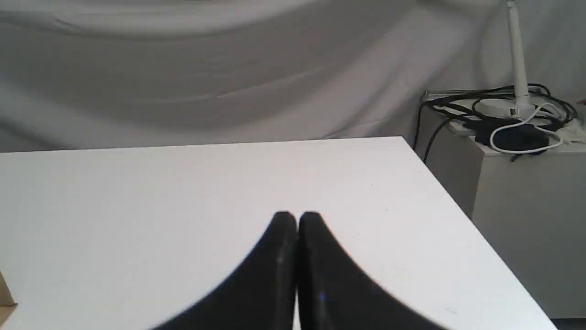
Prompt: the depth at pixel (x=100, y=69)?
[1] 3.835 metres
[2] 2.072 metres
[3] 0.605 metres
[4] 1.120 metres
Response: 4

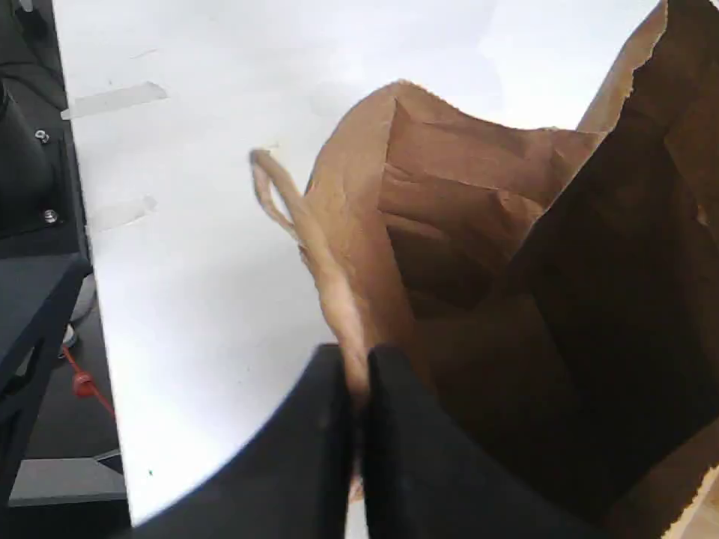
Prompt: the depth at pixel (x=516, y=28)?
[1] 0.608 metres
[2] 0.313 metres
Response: 1

